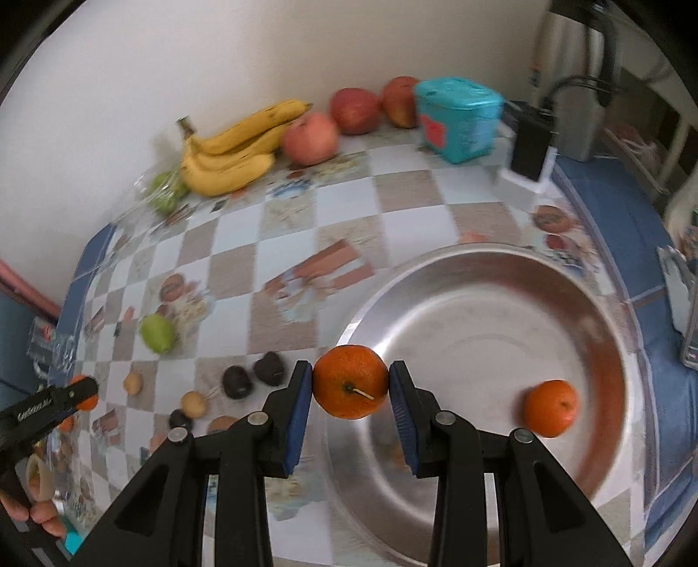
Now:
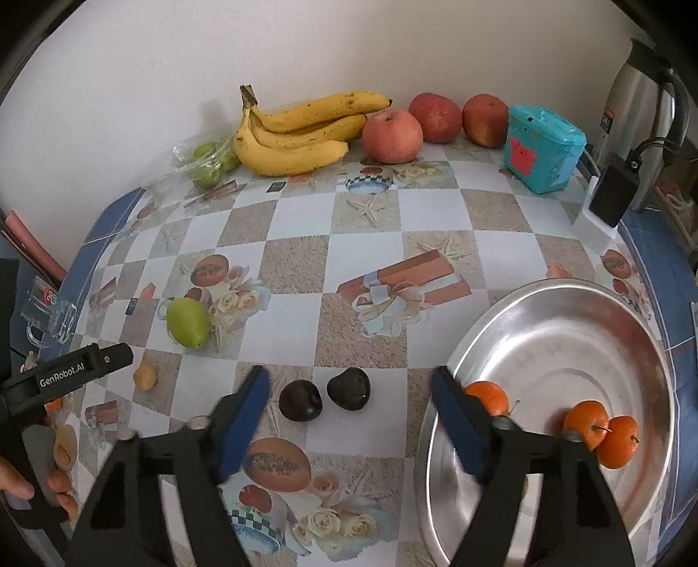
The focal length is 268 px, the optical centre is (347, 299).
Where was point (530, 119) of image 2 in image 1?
[432, 93]
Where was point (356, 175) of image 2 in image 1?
[282, 182]
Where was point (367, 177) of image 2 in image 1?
[291, 182]
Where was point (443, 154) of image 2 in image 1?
[361, 144]
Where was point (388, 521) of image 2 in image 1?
[315, 483]
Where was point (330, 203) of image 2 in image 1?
[258, 213]
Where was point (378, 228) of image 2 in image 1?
[297, 228]
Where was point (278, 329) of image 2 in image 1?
[221, 328]
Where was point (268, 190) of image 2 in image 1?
[213, 209]
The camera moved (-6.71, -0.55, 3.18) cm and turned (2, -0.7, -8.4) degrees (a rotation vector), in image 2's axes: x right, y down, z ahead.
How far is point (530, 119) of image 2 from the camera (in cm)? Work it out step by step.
Same point in image 1: (432, 93)
Lens distortion: too large to triangulate
Depth ≈ 17.7 cm
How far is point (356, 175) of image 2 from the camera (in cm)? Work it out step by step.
Same point in image 1: (282, 182)
Lens distortion: too large to triangulate
Depth ≈ 28.4 cm
